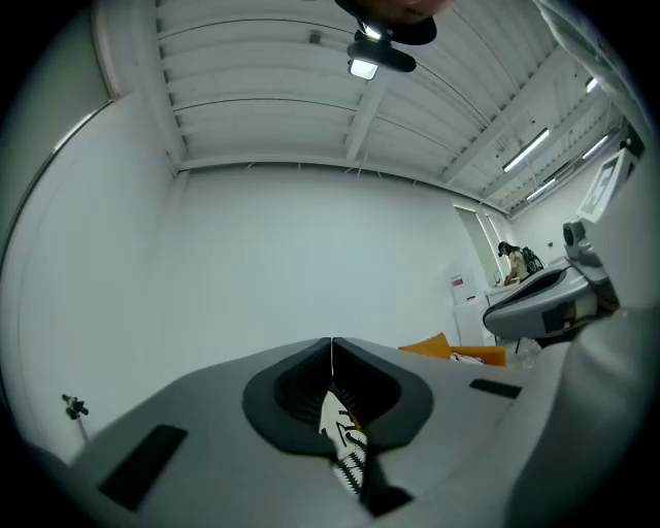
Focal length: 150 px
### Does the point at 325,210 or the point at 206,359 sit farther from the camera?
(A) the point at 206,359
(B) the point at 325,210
(B) the point at 325,210

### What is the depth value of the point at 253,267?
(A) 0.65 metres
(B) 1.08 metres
(B) 1.08 metres

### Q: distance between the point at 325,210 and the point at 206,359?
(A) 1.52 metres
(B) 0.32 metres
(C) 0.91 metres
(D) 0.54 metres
(A) 1.52 metres

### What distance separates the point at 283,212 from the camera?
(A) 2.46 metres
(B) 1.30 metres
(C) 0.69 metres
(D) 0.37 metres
(B) 1.30 metres

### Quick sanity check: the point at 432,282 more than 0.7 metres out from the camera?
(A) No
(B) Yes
(B) Yes

